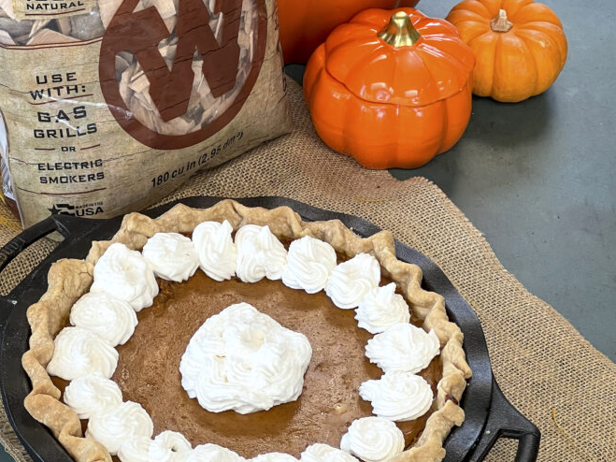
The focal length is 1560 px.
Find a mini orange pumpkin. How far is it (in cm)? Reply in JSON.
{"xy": [390, 89], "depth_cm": 106.6}
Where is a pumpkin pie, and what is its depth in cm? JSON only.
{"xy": [245, 365], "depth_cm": 91.3}
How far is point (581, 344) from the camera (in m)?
0.999
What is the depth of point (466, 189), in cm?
111.1
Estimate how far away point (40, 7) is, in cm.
96.6
